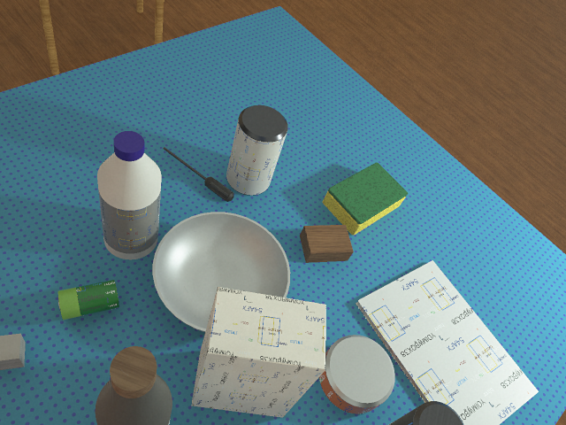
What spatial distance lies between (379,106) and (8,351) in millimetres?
699

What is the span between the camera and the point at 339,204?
0.727 metres

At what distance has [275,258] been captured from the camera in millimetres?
648

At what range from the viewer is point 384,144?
34.01 inches

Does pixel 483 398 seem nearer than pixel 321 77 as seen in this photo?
Yes

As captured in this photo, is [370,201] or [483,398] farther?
[370,201]

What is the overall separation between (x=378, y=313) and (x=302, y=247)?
13.5cm

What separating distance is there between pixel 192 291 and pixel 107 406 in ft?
0.819

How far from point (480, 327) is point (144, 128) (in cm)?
56.0

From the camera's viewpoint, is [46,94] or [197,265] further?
[46,94]

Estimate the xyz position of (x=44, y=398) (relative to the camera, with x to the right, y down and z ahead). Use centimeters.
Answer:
(-24.6, 19.2, 52.0)

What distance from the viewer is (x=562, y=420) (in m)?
1.545

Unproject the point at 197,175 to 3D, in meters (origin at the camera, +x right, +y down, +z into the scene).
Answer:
(-0.124, -0.053, 0.733)

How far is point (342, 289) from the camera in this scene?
2.223ft

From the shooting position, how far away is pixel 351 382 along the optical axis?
0.568m

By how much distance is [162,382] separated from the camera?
0.408 meters

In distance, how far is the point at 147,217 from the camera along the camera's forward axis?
1.879 ft

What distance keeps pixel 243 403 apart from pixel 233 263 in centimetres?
18.8

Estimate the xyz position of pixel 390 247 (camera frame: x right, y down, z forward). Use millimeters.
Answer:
(158, 51, 738)

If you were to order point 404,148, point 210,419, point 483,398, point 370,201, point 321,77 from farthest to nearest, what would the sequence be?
point 321,77, point 404,148, point 370,201, point 483,398, point 210,419

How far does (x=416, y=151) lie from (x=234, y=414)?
53.9cm

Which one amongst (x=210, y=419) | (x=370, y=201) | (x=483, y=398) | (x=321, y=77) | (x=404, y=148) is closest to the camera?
(x=210, y=419)

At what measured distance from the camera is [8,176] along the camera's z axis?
0.661 meters
